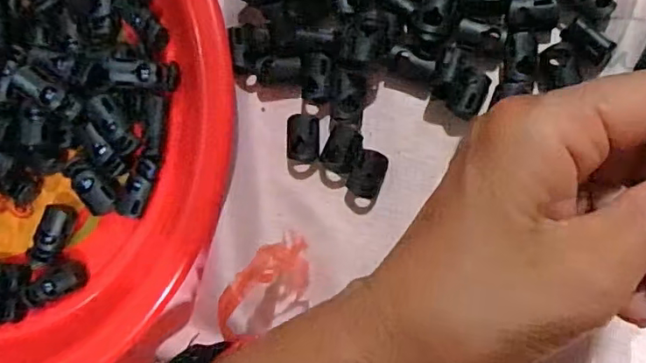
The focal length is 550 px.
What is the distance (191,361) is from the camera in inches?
7.89

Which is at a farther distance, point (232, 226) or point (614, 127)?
point (232, 226)

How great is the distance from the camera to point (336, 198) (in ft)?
0.783

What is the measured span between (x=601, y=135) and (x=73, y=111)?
0.210 meters

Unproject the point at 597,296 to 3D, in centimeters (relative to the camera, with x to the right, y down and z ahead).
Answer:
(7.0, 3.0, 13.6)

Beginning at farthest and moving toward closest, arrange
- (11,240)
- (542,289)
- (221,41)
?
(11,240) → (221,41) → (542,289)

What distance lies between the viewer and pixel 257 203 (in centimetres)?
24.2

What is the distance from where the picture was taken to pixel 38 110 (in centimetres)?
24.5

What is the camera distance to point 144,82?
24.4cm

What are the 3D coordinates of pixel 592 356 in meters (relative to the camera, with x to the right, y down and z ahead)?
(0.107, 0.070, 0.211)

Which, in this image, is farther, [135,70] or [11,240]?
[11,240]

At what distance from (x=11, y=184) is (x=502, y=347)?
0.732ft

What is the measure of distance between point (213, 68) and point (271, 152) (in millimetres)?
44

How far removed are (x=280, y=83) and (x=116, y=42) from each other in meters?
0.075

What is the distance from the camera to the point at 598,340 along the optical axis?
211 millimetres

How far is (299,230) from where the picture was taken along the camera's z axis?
240mm

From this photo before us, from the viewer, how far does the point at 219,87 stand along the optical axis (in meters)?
0.230

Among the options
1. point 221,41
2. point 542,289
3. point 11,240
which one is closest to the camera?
point 542,289

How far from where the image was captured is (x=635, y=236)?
0.472ft

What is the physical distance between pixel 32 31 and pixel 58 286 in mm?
112

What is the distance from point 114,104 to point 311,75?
0.281 feet

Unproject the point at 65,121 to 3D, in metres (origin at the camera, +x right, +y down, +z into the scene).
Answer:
(-0.111, -0.026, 0.249)

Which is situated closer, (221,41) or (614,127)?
(614,127)
